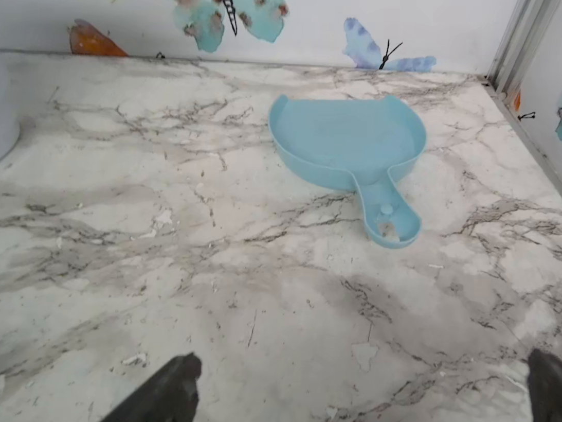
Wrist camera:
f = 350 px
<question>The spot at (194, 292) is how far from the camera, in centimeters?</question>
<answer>23.4 centimeters</answer>
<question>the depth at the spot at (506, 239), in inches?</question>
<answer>9.8 inches</answer>
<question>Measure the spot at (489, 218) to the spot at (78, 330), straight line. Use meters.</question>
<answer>0.289 meters</answer>
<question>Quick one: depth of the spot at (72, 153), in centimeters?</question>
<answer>31.1 centimeters</answer>
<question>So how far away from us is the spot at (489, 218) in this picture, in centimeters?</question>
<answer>26.2 centimeters</answer>
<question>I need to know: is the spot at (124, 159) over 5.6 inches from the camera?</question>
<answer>yes</answer>
